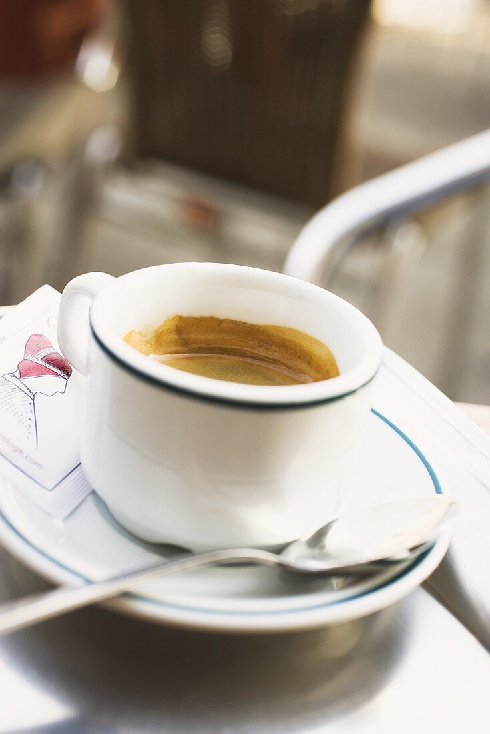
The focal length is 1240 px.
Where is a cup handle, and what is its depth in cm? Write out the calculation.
Pixel: (79, 316)
Opposite edges: (70, 363), (87, 273)
Size in pixels = sqrt((87 - 70)^2 + (363 - 273)^2) = 92 px
Physical size: about 2.1 cm
Depth = focal length * physical size / size in pixels = 1240 * 2.1 / 92 = 28.3 cm
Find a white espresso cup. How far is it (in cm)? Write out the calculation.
Pixel: (207, 421)
Opposite edges: (58, 320), (342, 485)
Size in pixels = sqrt((342 - 58)^2 + (485 - 320)^2) = 328 px
Physical size: about 6.8 cm
Depth = focal length * physical size / size in pixels = 1240 * 6.8 / 328 = 25.7 cm
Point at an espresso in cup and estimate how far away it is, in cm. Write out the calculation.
Pixel: (237, 351)
Opposite edges: (124, 337), (336, 364)
Size in pixels = sqrt((336 - 124)^2 + (364 - 337)^2) = 214 px
Physical size: about 5.3 cm
Depth = focal length * physical size / size in pixels = 1240 * 5.3 / 214 = 30.7 cm
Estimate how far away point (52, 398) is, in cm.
29.5
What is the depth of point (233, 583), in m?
0.253
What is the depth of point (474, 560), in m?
0.280
